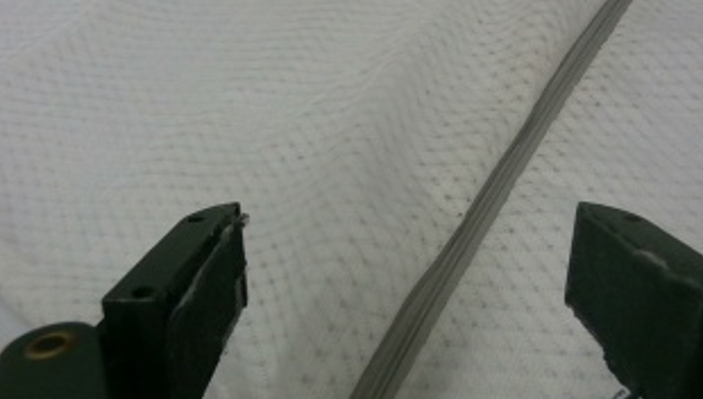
Report the depth value at the point at (661, 368). Tell me briefly.
Roughly 2.9 in.

Is the point at (463, 313) nearer than 10 in to the camera or not? True or false?
true

The point at (638, 177) is how far from the camera? Tell me briefly.
6.8 in from the camera.

Compute the depth of the point at (273, 341) in camera coordinates. Tell me briefly.
6.1 in, roughly.

Tell me the distance from the viewpoint to the point at (577, 171). Answer in a sentence.
The point at (577, 171) sits about 7.0 in away.

From where this photo was taken, how far away is the point at (422, 277)? Tell me briefly.
Depth: 6.4 in.

Determine the distance from the point at (273, 341) to the point at (577, 171). Tell me briefly.
Estimated: 4.8 in.

Give me the range from the camera to the point at (443, 270). Tell me briefly.
Around 6.4 in.

